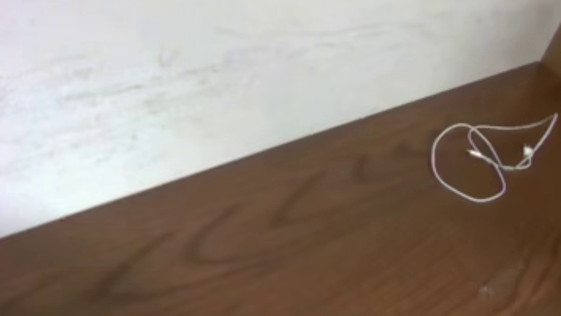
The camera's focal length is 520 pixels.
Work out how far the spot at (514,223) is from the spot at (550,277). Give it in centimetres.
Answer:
8.7 centimetres
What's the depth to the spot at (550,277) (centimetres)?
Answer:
58.4 centimetres
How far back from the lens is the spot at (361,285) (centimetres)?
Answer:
54.7 centimetres
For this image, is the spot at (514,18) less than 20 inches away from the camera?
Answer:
Nope
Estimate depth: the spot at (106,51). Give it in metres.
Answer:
0.474 metres
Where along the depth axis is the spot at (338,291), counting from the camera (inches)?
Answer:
21.1 inches
